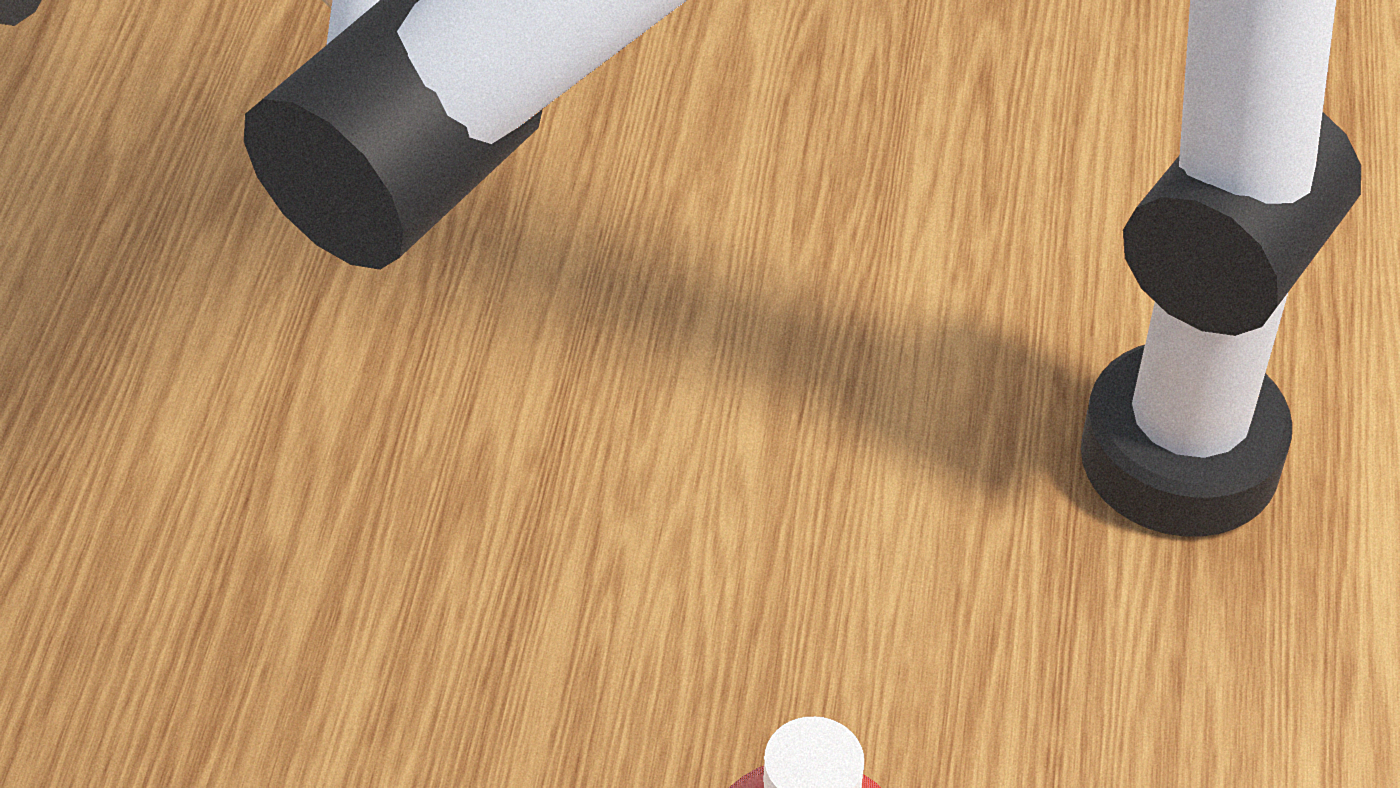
Operator: How much extra depth does the surface at (13, 118) have over the surface at (1303, 656)?
A. 32.6 centimetres B. 19.1 centimetres
Robot: B.
Operator: Say the depth of the surface at (156, 390).
A. 106.0 centimetres B. 185.6 centimetres
Robot: A.
Operator: How far is the surface at (187, 246) from me, looking through this camera?
A. 51.9 centimetres B. 111.4 centimetres C. 76.0 centimetres
Robot: B.
Operator: Please estimate how far the surface at (173, 509) lies from the surface at (156, 390).
A. 9.8 centimetres B. 6.6 centimetres
Robot: B.
Operator: what is distance of the surface at (1180, 533) to the camera
A. 62.1 centimetres B. 100.7 centimetres C. 163.3 centimetres D. 38.3 centimetres
Robot: B.
Operator: What's the distance from my viewpoint to the surface at (853, 529)?
A. 49.1 centimetres B. 209.5 centimetres C. 101.5 centimetres
Robot: C.
